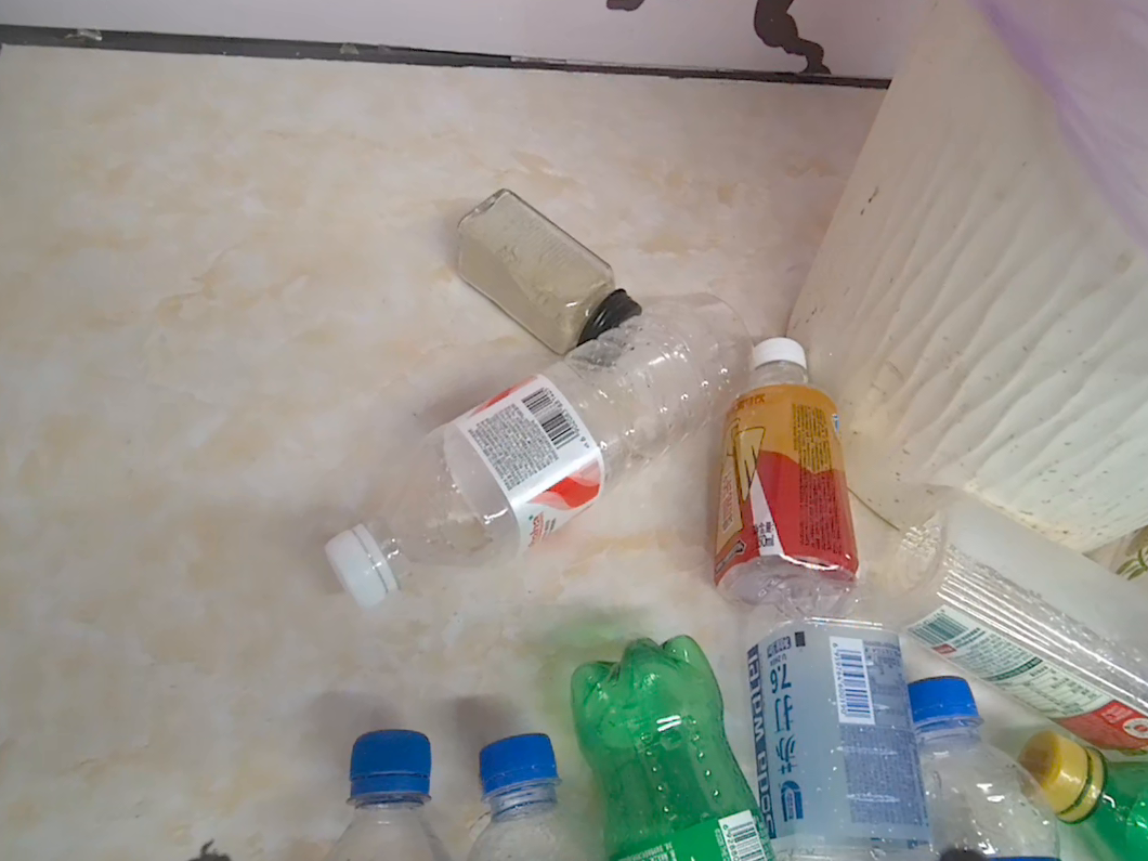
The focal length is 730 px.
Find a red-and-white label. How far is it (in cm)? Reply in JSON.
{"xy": [532, 438], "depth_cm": 31.5}
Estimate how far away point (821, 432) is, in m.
0.347
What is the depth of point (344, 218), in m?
0.437
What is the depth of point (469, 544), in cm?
31.8
